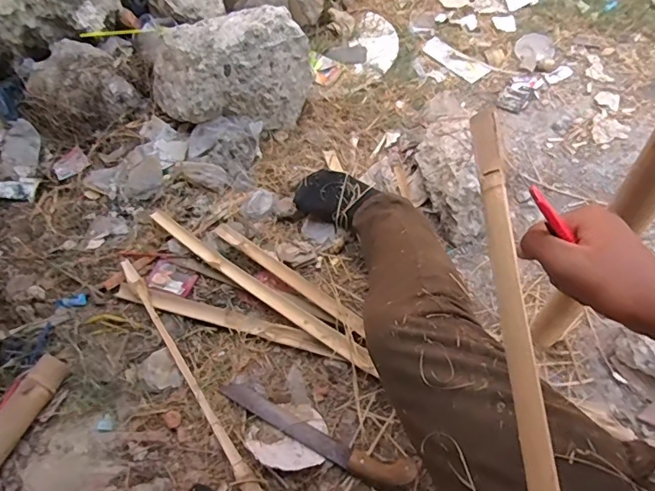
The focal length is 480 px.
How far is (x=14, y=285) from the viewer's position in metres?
0.887

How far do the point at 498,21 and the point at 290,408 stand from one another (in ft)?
3.687

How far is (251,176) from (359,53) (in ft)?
1.561

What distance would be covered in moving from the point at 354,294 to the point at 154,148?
55.6 cm

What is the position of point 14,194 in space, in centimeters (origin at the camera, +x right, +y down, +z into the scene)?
(-66.4, -10.8, 102.0)

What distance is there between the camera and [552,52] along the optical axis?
46.89 inches

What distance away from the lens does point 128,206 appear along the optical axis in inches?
39.30

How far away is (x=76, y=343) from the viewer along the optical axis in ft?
2.668

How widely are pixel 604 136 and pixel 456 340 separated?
32.02 inches

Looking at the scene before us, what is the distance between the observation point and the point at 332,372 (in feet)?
2.554

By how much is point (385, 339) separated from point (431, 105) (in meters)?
0.786

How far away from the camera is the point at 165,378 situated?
0.774 m

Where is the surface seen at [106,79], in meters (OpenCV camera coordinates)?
(-0.480, -0.360, 1.044)

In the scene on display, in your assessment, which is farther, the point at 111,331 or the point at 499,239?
the point at 111,331

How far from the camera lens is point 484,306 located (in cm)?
82.8

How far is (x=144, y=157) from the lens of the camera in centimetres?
104.6

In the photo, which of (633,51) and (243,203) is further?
(633,51)

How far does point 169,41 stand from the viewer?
1.048 metres

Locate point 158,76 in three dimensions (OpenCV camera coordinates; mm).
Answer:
(-383, -381, 1084)

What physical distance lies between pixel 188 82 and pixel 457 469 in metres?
0.899

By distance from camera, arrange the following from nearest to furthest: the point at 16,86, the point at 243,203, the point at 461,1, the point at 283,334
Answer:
the point at 283,334
the point at 243,203
the point at 16,86
the point at 461,1

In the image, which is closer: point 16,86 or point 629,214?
point 629,214

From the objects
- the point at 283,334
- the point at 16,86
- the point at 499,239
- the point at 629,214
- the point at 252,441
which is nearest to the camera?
the point at 499,239
